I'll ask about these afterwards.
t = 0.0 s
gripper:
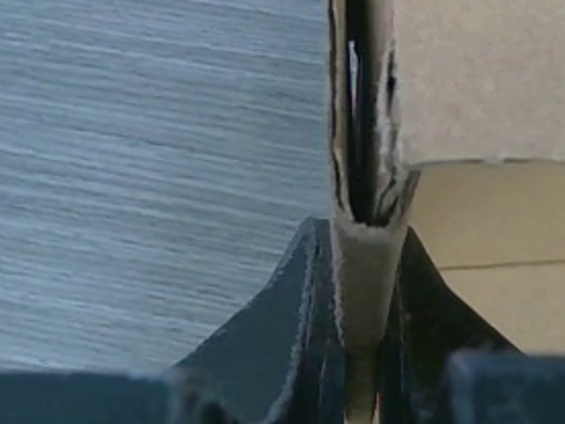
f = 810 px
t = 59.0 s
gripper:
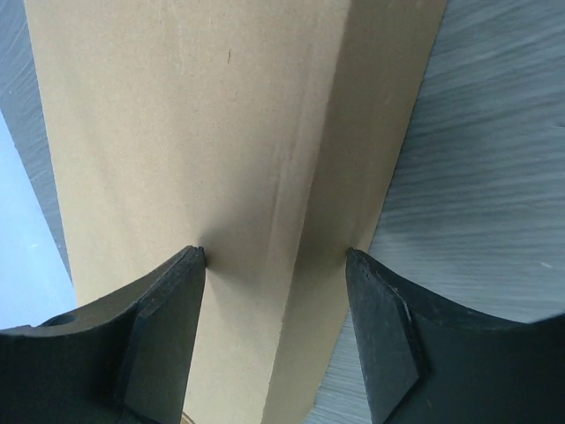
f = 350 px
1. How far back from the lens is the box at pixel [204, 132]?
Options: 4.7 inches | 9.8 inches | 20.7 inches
4.7 inches
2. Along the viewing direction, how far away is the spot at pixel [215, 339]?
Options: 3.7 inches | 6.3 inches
6.3 inches
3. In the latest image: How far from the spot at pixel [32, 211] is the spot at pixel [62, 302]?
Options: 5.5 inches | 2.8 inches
5.5 inches
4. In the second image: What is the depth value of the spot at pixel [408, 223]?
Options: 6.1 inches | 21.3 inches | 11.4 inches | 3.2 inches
6.1 inches
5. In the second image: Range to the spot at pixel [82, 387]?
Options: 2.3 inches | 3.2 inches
2.3 inches
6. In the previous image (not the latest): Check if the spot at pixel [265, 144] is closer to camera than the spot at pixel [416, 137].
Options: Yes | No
No
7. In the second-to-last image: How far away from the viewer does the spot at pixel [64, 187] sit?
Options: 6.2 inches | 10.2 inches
10.2 inches
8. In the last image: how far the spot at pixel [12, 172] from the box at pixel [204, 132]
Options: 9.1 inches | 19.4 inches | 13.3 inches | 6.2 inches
19.4 inches
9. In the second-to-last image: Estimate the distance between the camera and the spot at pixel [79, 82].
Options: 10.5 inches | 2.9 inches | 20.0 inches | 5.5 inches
10.5 inches
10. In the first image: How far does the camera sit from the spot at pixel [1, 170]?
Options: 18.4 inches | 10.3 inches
10.3 inches
